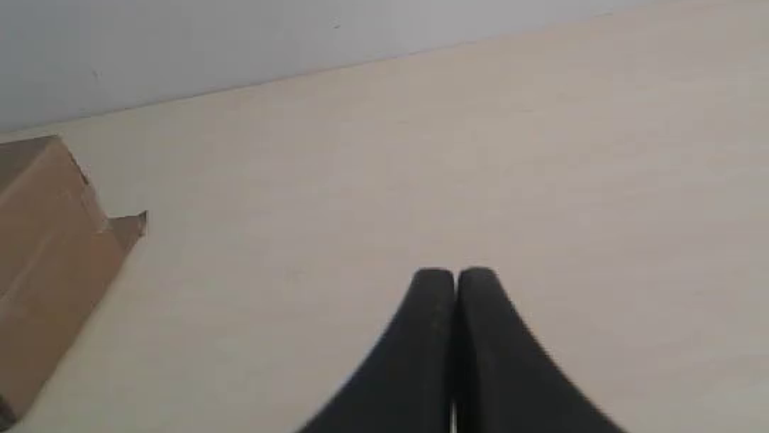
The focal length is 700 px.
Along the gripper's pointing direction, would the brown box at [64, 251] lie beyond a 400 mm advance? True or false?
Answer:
false
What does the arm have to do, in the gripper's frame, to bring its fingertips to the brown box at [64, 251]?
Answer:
227 mm to the left, 145 mm down, 269 mm forward
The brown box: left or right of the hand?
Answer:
left
